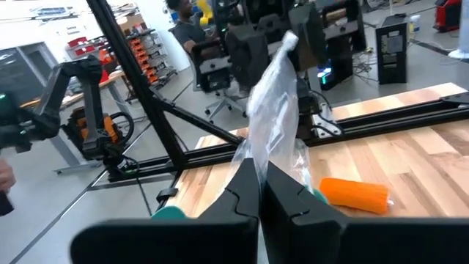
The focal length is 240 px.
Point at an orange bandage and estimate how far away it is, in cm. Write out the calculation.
Position in the image: (354, 194)
Endpoints: (350, 208), (355, 181)
Apparent size = √((355 - 350)² + (208 - 181)²) = 27 px
Physical size ≈ 4.7 cm
Depth = focal length × physical size / apparent size = 240 × 4.7 / 27 = 41.8 cm
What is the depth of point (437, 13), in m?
3.090
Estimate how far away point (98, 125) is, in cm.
72.5
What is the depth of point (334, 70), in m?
2.751
